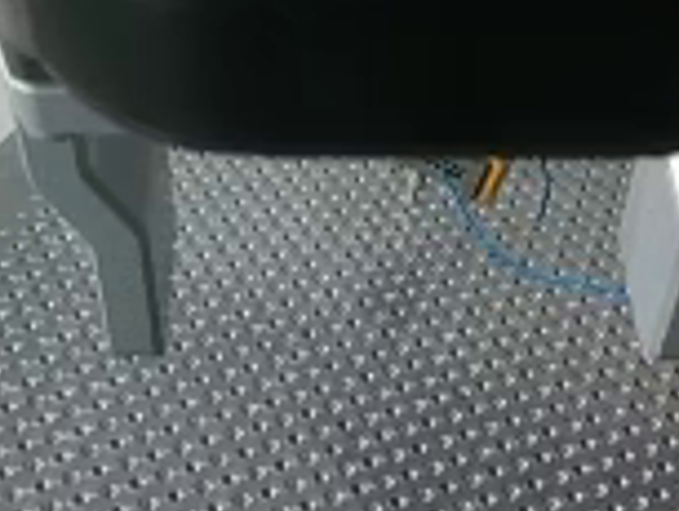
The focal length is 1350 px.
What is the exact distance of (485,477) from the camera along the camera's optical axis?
26.55 inches

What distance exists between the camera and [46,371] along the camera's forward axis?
700mm

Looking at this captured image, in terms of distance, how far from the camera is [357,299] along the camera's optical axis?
77.5 centimetres

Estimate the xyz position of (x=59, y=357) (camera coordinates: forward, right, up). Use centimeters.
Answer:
(70.7, -14.7, -5.4)

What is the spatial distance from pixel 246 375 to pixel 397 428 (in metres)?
0.085

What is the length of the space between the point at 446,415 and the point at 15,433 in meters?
0.220

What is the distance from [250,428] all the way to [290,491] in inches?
1.78

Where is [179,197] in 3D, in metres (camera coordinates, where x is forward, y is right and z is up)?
(0.836, -0.100, 0.036)

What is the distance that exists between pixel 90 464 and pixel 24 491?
0.115ft

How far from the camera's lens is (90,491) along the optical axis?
637mm

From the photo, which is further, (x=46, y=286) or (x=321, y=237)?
(x=321, y=237)

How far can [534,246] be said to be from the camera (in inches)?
33.00

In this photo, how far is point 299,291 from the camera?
2.547 feet

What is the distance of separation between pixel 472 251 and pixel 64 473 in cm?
30.1

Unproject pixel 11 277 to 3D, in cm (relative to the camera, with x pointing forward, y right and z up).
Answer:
(75.6, -18.5, -1.3)

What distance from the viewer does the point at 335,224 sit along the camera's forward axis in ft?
2.736

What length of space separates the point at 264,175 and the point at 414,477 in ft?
0.880

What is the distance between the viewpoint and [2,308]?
734 mm

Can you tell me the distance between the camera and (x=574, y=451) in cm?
69.7
